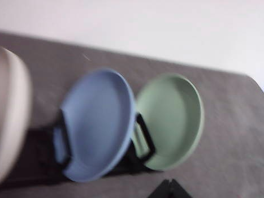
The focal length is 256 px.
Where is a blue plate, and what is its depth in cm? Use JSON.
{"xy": [94, 125], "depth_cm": 46.8}
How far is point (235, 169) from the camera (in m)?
0.698
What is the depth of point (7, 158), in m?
0.290
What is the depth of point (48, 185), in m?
0.441
